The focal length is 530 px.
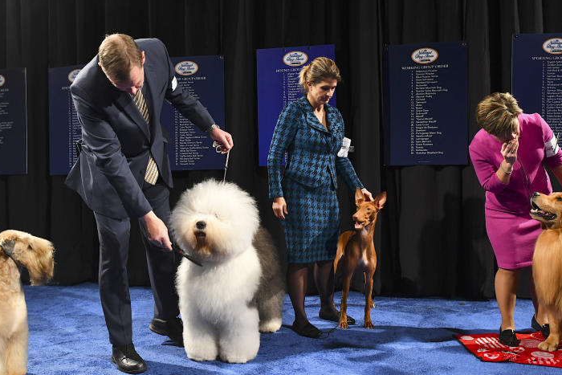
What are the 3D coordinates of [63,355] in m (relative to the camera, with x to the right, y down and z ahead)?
(-1.22, 0.94, 2.91)

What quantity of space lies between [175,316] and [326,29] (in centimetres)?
274

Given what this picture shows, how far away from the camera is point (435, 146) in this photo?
14.1 ft

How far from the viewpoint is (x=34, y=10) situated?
204 inches

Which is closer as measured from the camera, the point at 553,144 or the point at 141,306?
the point at 553,144

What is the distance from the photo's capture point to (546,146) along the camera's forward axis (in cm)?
304

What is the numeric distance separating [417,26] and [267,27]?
1253 millimetres

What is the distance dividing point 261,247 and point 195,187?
556 millimetres

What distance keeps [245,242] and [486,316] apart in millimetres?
2016

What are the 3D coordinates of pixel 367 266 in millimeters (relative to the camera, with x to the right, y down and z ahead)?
(550, 508, 3359)

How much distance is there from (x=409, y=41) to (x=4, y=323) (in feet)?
11.7

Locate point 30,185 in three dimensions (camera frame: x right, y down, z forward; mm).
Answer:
(-2457, -23, 5113)

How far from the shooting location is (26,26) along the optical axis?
5.18 meters

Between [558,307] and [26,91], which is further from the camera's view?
[26,91]

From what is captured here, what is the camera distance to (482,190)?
13.9 feet

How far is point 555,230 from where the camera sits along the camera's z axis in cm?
270

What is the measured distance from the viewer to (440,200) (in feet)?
14.2

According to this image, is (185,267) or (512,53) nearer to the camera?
(185,267)

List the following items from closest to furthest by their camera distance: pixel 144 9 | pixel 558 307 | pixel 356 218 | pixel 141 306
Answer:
1. pixel 558 307
2. pixel 356 218
3. pixel 141 306
4. pixel 144 9

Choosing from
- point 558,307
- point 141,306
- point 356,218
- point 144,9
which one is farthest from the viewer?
point 144,9

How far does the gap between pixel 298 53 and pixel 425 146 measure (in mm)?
1310

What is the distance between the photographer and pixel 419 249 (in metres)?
4.35

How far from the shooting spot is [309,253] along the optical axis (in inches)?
131
